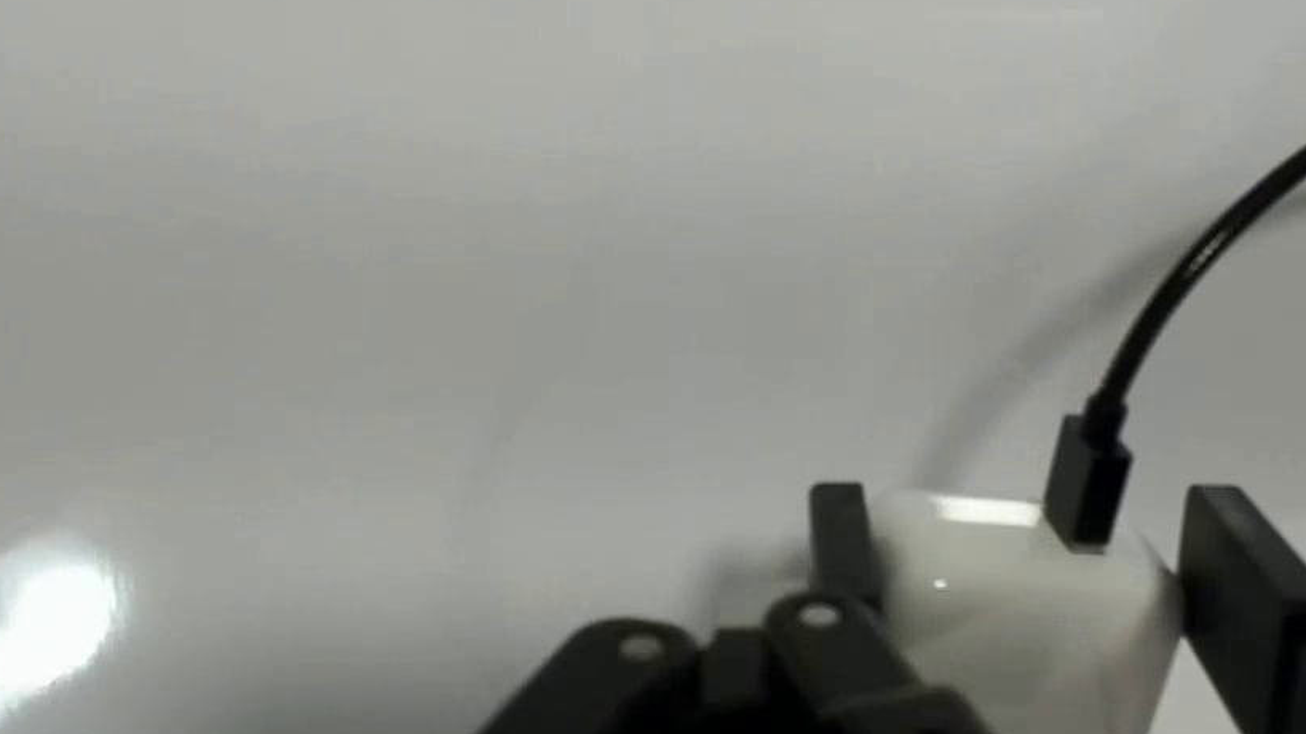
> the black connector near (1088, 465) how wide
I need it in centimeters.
1.1 centimeters
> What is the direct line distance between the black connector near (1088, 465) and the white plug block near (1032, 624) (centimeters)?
2.3 centimeters
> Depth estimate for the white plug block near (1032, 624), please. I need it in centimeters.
16.0 centimeters
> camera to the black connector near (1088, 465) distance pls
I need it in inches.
6.3 inches
